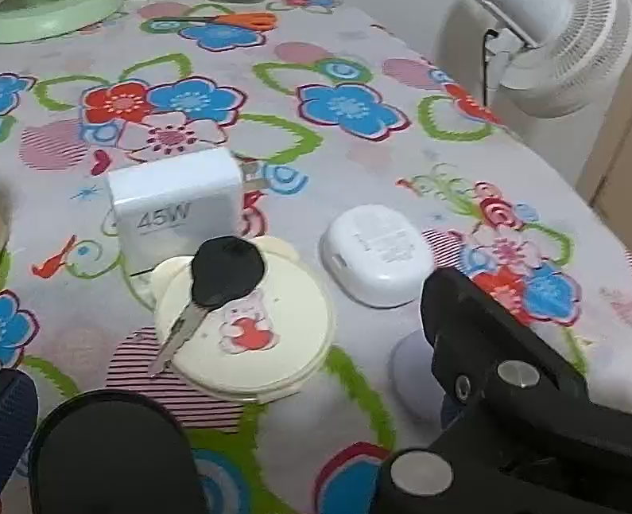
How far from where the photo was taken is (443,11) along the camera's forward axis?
30.01 inches

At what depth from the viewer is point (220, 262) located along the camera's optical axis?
20.2 cm

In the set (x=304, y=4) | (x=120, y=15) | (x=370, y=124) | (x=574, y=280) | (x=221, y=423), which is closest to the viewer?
(x=221, y=423)

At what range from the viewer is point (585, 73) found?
0.582m

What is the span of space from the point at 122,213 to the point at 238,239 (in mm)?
53

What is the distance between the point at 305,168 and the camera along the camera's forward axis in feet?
0.920

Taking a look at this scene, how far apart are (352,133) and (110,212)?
16.3 cm

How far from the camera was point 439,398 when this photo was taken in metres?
0.187

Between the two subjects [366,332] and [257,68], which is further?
[257,68]

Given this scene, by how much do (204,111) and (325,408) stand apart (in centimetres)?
22.1

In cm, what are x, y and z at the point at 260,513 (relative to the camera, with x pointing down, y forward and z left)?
(8.6, 14.7, 1.6)

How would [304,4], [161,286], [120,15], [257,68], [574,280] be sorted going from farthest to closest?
[304,4] > [120,15] > [257,68] > [574,280] > [161,286]

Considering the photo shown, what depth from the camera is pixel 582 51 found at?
579 millimetres

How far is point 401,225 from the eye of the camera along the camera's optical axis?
22.6cm

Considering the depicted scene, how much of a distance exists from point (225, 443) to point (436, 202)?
17.8cm

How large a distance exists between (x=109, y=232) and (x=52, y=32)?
31.7 centimetres

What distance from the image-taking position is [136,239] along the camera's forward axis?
0.193 metres

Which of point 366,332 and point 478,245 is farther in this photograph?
point 478,245

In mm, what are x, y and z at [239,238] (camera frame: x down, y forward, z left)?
(-9, 223, 35)

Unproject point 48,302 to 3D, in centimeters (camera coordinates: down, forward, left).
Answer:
(2.1, 19.1, 11.7)

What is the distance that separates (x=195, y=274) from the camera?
19.7 cm

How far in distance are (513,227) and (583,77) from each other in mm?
479

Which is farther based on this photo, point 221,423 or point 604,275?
point 604,275
